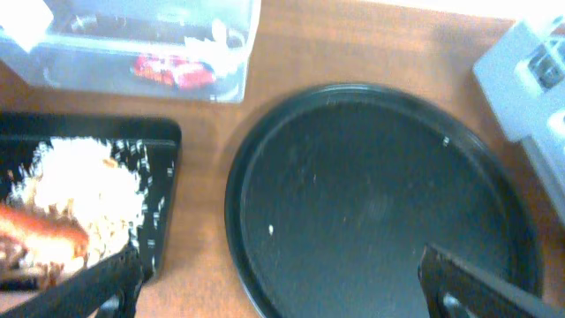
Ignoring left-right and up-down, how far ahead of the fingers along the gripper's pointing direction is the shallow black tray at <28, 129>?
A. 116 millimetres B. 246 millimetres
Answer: B. 246 millimetres
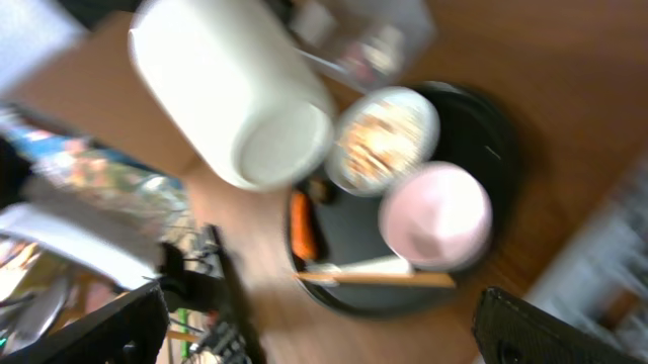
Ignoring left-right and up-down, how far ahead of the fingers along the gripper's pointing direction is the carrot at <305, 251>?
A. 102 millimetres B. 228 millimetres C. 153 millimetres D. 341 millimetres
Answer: D. 341 millimetres
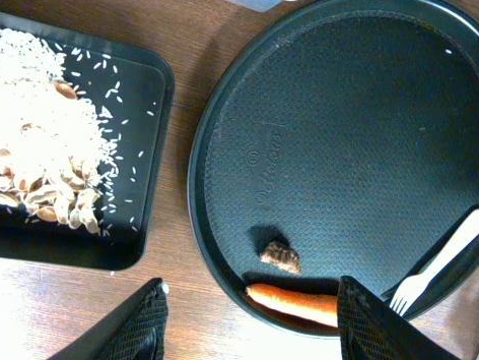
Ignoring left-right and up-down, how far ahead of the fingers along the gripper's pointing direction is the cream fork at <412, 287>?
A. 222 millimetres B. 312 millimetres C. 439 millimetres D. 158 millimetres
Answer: A. 222 millimetres
